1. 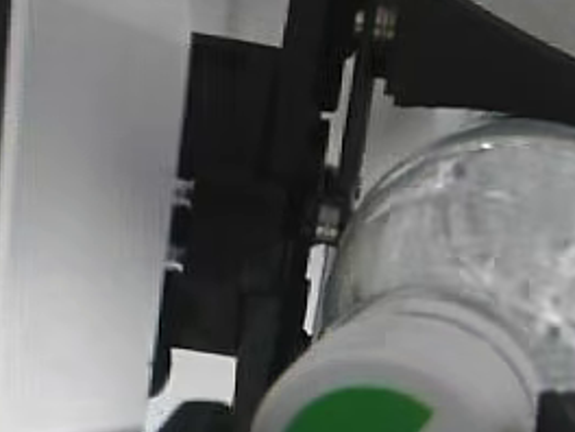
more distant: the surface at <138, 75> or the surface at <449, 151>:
surface at <449, 151>
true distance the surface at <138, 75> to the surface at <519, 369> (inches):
3
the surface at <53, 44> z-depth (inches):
6
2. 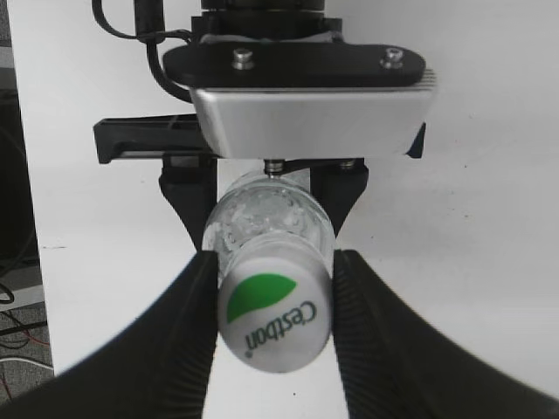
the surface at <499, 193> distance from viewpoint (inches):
12
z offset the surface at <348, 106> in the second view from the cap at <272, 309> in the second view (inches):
1
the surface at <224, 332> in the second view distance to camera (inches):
5
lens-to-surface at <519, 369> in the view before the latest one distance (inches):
5
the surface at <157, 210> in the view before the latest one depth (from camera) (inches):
6
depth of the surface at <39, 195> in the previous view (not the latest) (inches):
6
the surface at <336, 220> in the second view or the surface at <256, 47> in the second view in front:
surface at <256, 47> in the second view
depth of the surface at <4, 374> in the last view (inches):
53
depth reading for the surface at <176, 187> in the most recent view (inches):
8
